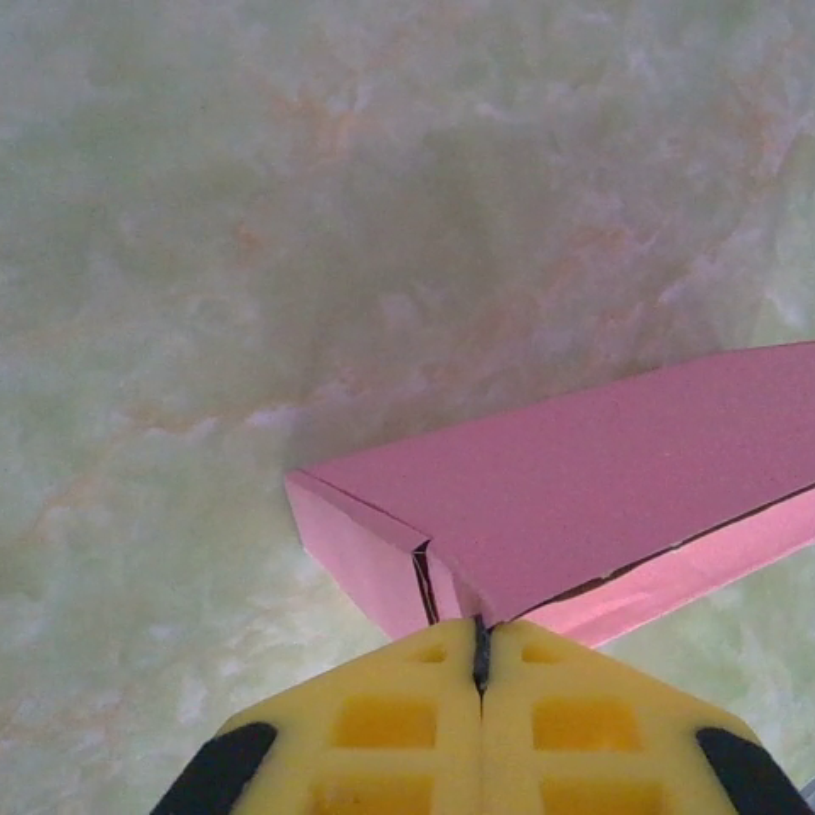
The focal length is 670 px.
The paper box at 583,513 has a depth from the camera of 133 millimetres.
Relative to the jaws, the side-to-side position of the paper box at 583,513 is 20 millimetres to the right.
